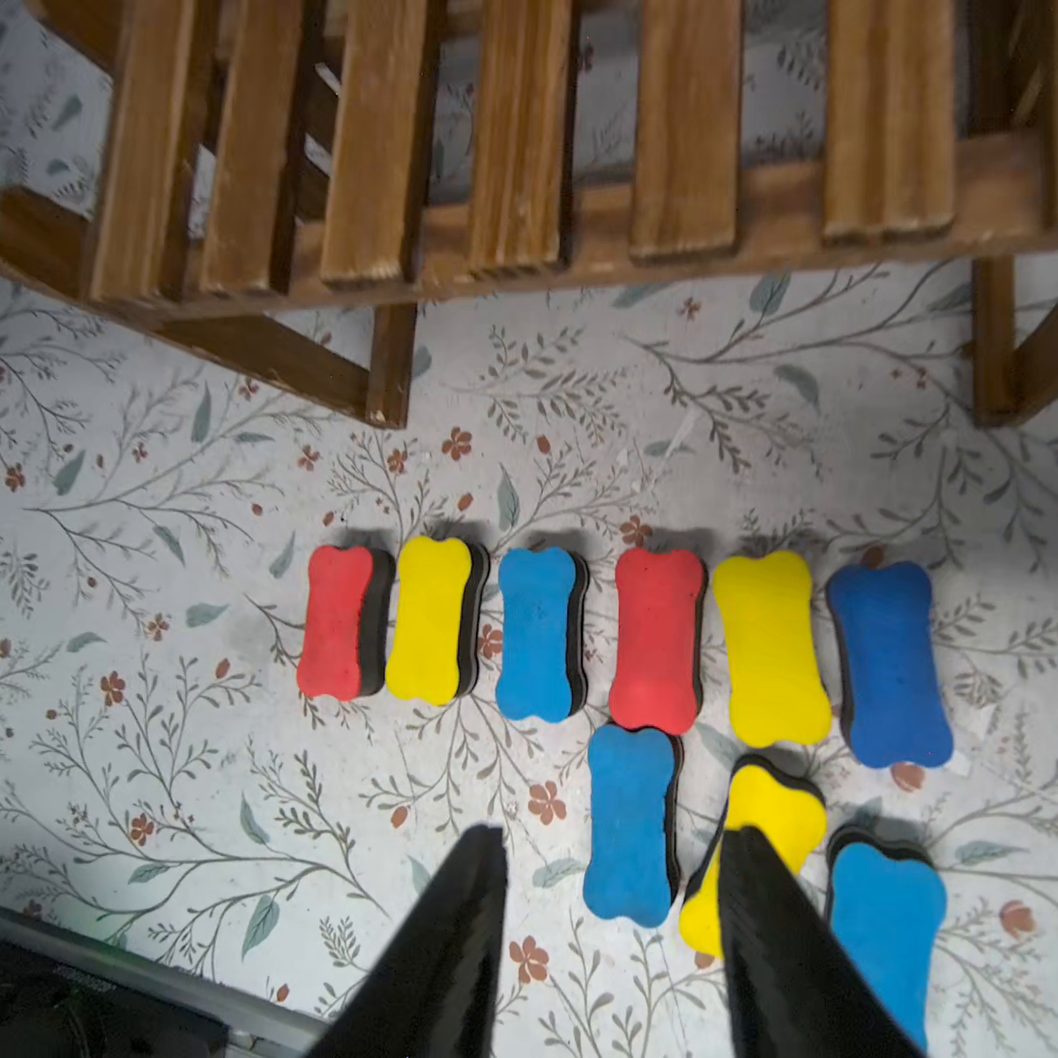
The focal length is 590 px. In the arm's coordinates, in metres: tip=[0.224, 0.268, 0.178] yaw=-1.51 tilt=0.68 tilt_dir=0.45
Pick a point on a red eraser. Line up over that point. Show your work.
Red eraser: pixel (658, 582)
Where the gripper would land: (729, 716)
Offset right in the image: about -0.029 m
Offset up in the image: about 0.051 m
Image right, in the arm's axes = (cos(yaw), sin(yaw)) = (cos(-1.51), sin(-1.51)) = (0.061, -0.998)
Image up, in the arm's axes = (-sin(yaw), cos(yaw)) = (0.998, 0.061)
Move = offset right * image right + offset up * image up = -0.029 * (0.061, -0.998) + 0.051 * (0.998, 0.061) = (0.049, 0.032) m
Target = tip + move = (0.224, 0.268) + (0.049, 0.032) = (0.273, 0.300) m
Distance to move = sqrt(0.049^2 + 0.032^2) = 0.059 m
Already lined up (within 0.02 m)? 0.059 >= 0.02, so no
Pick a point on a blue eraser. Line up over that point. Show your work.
Blue eraser: pixel (893, 718)
Where the gripper would land: (729, 716)
Offset right in the image: about 0.061 m
Offset up in the image: about 0.002 m
Image right, in the arm's axes = (cos(yaw), sin(yaw)) = (cos(-1.51), sin(-1.51)) = (0.061, -0.998)
Image up, in the arm's axes = (-sin(yaw), cos(yaw)) = (0.998, 0.061)
Move = offset right * image right + offset up * image up = 0.061 * (0.061, -0.998) + 0.002 * (0.998, 0.061) = (0.006, -0.061) m
Target = tip + move = (0.224, 0.268) + (0.006, -0.061) = (0.230, 0.207) m
Distance to move = sqrt(0.006^2 + (-0.061)^2) = 0.061 m
Already lined up (within 0.02 m)? 0.061 >= 0.02, so no
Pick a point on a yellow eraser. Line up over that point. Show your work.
Yellow eraser: pixel (763, 589)
Where the gripper would land: (729, 716)
Offset right in the image: about 0.015 m
Offset up in the image: about 0.047 m
Image right, in the arm's axes = (cos(yaw), sin(yaw)) = (cos(-1.51), sin(-1.51)) = (0.061, -0.998)
Image up, in the arm's axes = (-sin(yaw), cos(yaw)) = (0.998, 0.061)
Move = offset right * image right + offset up * image up = 0.015 * (0.061, -0.998) + 0.047 * (0.998, 0.061) = (0.048, -0.012) m
Target = tip + move = (0.224, 0.268) + (0.048, -0.012) = (0.272, 0.256) m
Distance to move = sqrt(0.048^2 + (-0.012)^2) = 0.049 m
Already lined up (within 0.02 m)? 0.049 >= 0.02, so no
